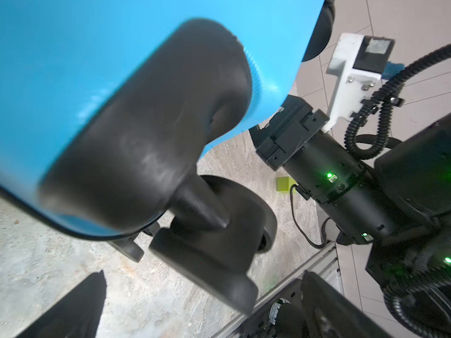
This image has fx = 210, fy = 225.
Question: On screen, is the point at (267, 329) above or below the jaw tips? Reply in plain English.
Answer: In the 2D image, the point at (267, 329) is below the jaw tips.

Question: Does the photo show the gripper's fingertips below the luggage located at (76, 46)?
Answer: Yes.

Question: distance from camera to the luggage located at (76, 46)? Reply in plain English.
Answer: The luggage located at (76, 46) has a depth from the camera of 2.1 in.

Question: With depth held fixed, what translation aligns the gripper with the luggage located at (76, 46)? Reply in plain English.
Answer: The horizontal and vertical correction to target the luggage located at (76, 46) is 1.2 in to the left and 3.5 in up.

